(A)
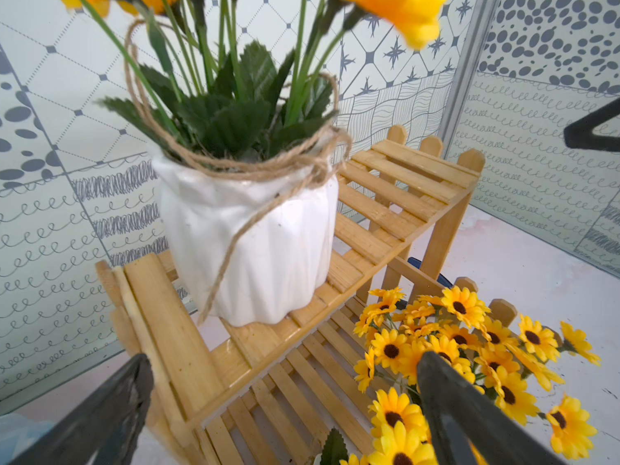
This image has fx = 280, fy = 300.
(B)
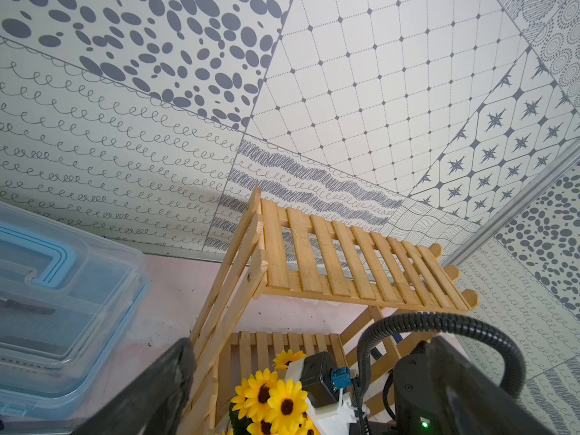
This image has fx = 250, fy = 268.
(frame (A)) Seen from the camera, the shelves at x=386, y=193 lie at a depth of 22.4 cm.
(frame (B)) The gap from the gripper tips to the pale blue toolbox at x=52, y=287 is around 30.4 cm.
